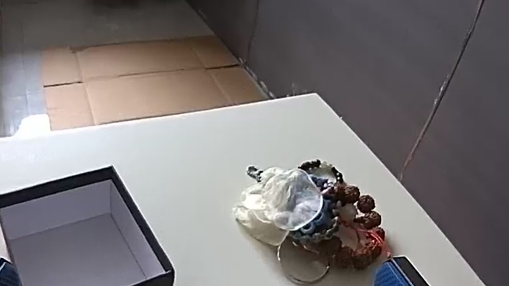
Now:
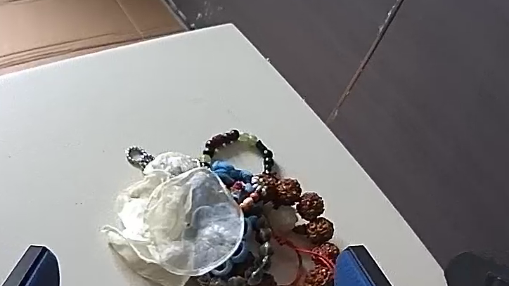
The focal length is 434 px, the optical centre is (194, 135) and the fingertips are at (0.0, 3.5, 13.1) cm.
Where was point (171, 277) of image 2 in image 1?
[276, 233]
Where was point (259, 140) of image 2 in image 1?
[333, 167]
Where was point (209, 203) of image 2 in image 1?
[302, 190]
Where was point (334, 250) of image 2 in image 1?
[381, 229]
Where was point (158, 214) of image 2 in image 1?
[271, 195]
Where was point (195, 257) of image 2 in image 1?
[292, 219]
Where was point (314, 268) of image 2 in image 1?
[367, 241]
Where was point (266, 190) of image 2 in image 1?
[337, 189]
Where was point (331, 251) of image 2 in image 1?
[379, 231]
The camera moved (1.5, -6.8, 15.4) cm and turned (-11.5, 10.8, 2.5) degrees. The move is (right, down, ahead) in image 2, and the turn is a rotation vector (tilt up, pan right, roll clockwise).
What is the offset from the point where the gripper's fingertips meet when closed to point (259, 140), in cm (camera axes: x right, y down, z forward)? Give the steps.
Same point in image 1: (333, 167)
Lens distortion: small
With the camera's turn undone = (333, 167) rotated by (11.5, -10.8, -2.5) degrees = (247, 76)
Shift in y = 76 - 140 = -64 px
Pixels from centre = 76 - 135 = -59 px
Depth = (focal length · move down - pixels from centre · move ahead) / shift = (434 · (-6.8) - (-59) · 15.4) / (-64) = (-2951.2 - (-908.6)) / (-64) = -2042.6 / (-64) = 31.9 cm
Right of the camera = (x - centre x) · depth / focal length = (259 - 194) · 31.9 / 434 = 4.8 cm
Down from the camera = (y - centre y) · depth / focal length = (140 - 135) · 31.9 / 434 = 0.4 cm
Offset = (right, down, depth) - fingertips = (4.8, 0.4, 31.9) - (0.0, 3.5, 13.1) = (4.8, -3.1, 18.8) cm
Between the fingers? no
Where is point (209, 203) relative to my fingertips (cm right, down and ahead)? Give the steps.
Same point in image 1: (302, 190)
Lens distortion: small
With the camera's turn undone = (302, 190) rotated by (11.5, -10.8, -2.5) degrees = (218, 99)
Shift in y = 99 - 203 = -104 px
Pixels from centre = 99 - 135 = -36 px
Depth = (focal length · move down - pixels from centre · move ahead) / shift = (434 · (-6.8) - (-36) · 15.4) / (-104) = (-2951.2 - (-554.4)) / (-104) = -2396.8 / (-104) = 23.0 cm
Right of the camera = (x - centre x) · depth / focal length = (209 - 194) · 23.0 / 434 = 0.8 cm
Down from the camera = (y - centre y) · depth / focal length = (203 - 135) · 23.0 / 434 = 3.6 cm
Offset = (right, down, depth) - fingertips = (0.8, 3.6, 23.0) - (0.0, 3.5, 13.1) = (0.8, 0.1, 9.9) cm
Between the fingers? no
